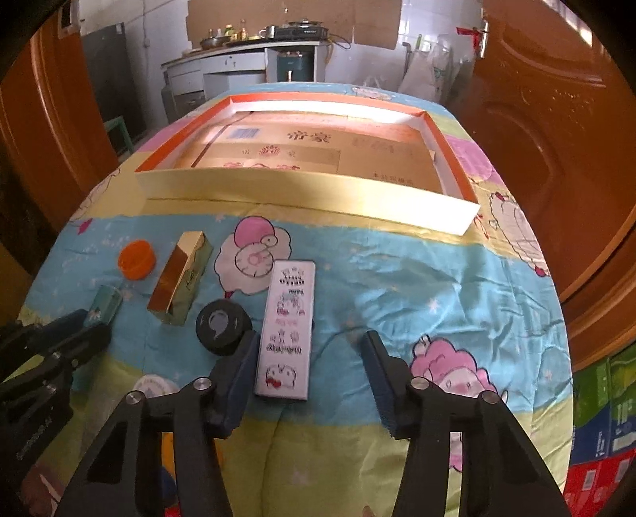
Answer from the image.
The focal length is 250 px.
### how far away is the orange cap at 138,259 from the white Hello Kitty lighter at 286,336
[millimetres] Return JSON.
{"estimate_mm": 126}

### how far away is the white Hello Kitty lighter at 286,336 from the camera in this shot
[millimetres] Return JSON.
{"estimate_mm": 116}

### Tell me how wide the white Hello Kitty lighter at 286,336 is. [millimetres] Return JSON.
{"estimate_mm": 24}

